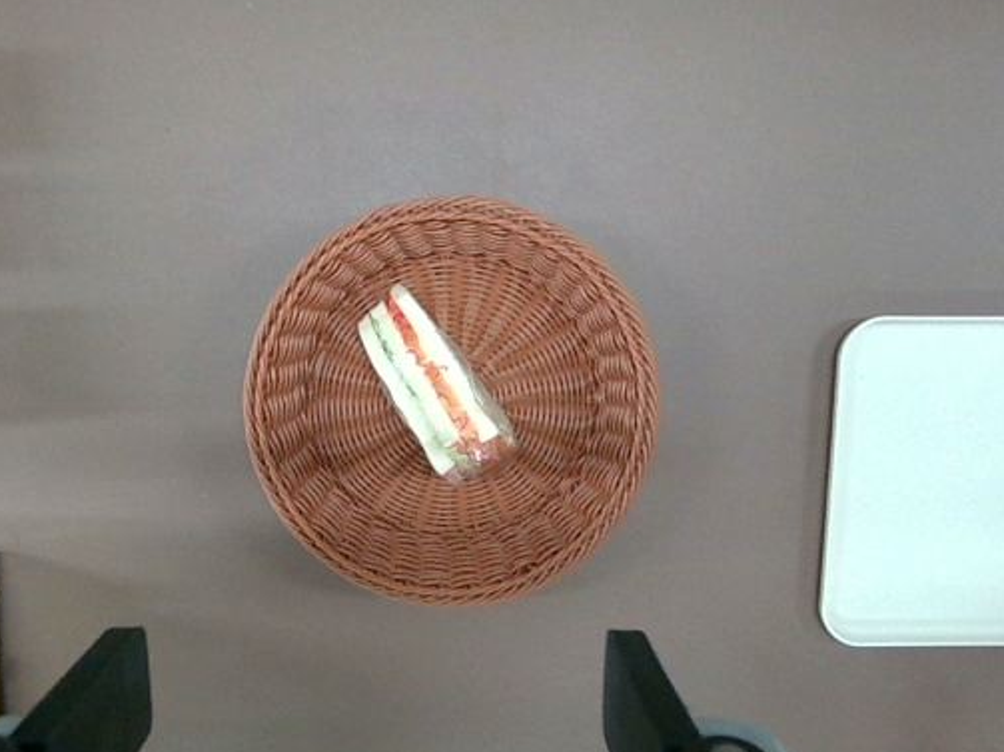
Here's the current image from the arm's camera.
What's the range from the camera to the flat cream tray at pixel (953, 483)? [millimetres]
609 millimetres
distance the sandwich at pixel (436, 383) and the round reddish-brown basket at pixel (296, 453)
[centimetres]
14.3 centimetres
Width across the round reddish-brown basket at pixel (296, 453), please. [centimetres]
29.3 centimetres
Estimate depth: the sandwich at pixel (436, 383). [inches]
19.6 inches
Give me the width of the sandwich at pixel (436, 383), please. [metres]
0.053 metres
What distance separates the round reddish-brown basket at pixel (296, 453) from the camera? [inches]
22.8 inches
